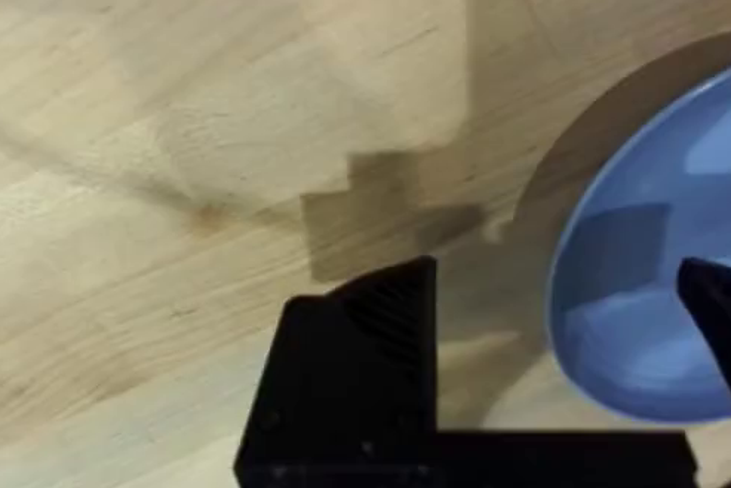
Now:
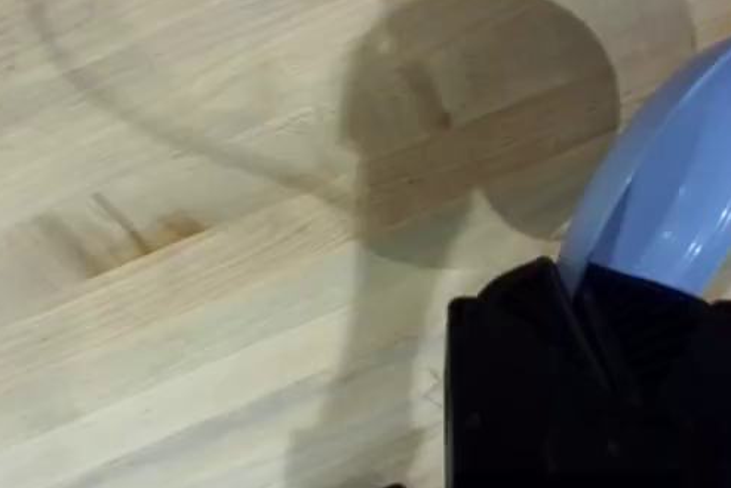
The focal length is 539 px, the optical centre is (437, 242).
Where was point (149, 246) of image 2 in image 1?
out of view
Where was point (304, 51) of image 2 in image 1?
out of view
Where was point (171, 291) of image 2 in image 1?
out of view
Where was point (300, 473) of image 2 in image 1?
out of view
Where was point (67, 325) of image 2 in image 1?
out of view
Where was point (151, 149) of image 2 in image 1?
out of view
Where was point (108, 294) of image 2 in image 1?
out of view
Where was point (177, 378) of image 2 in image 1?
out of view
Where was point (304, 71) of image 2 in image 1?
out of view
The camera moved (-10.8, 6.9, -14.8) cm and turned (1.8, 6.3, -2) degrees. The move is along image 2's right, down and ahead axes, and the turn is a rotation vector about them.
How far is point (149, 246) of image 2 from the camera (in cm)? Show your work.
Same point in image 1: out of view, so can't triangulate
Depth ~ 33.0 cm
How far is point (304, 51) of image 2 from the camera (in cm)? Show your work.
Same point in image 1: out of view, so can't triangulate
Depth ~ 29.9 cm
